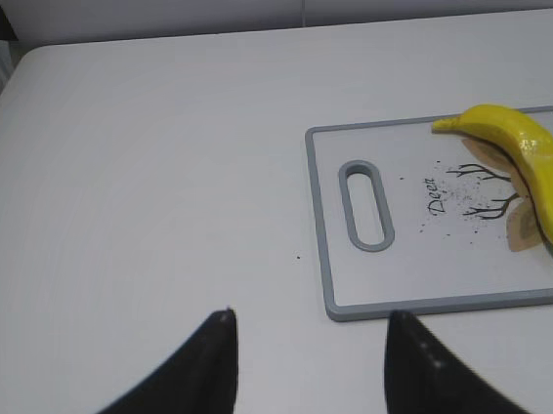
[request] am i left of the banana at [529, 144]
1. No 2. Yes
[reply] 2
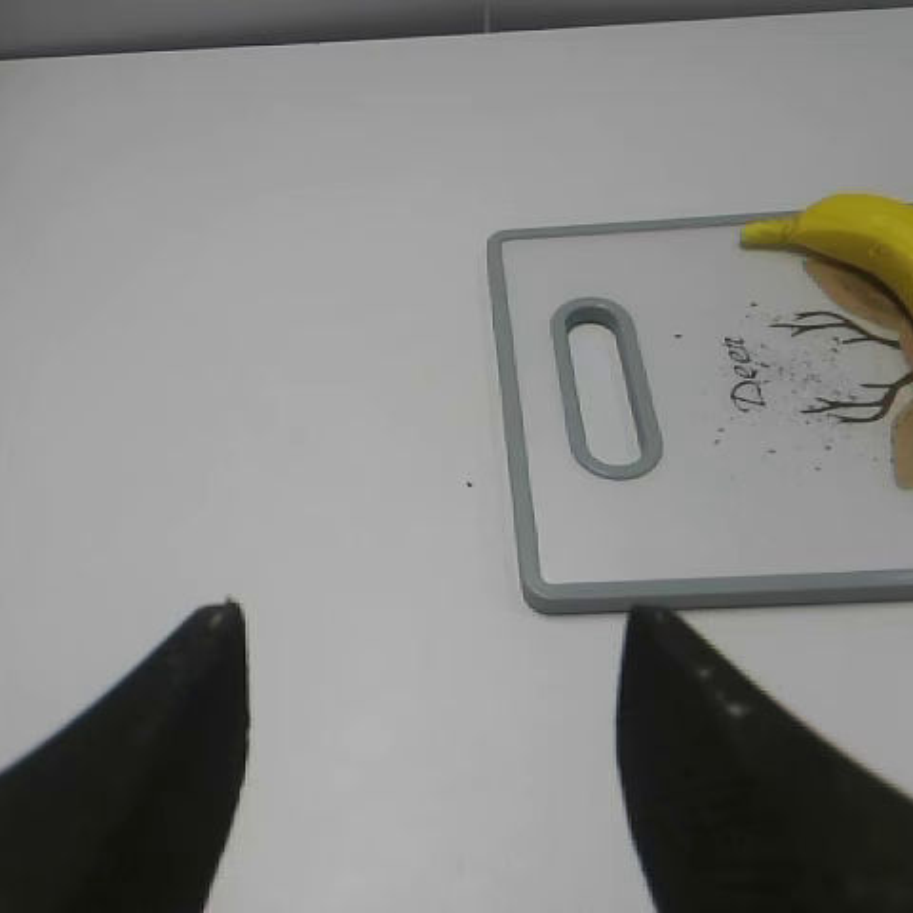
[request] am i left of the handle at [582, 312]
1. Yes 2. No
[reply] 1
